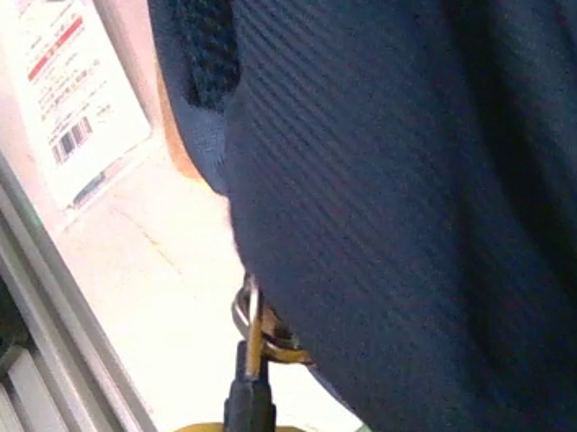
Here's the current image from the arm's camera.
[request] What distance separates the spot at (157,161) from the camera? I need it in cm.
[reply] 32.5 cm
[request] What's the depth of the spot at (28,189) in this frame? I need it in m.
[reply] 0.378 m
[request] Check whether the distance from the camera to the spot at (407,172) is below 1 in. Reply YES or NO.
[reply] NO
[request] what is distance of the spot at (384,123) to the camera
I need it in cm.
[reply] 6.8 cm
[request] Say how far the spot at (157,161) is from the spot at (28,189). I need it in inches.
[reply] 4.2 in
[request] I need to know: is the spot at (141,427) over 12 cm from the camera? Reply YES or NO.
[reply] YES
